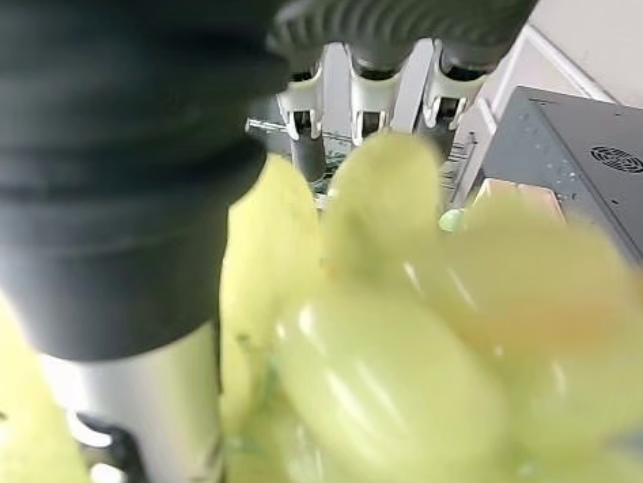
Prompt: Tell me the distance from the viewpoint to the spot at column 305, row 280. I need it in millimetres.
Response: 91 millimetres.

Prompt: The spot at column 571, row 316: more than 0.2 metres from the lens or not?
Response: No.

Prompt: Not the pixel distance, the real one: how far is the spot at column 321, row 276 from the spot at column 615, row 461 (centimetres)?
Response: 6.6 centimetres.

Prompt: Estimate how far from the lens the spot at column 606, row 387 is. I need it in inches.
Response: 3.0 inches.

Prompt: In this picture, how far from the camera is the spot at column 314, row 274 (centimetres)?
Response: 9.2 centimetres.

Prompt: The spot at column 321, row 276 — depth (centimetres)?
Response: 9.0 centimetres.

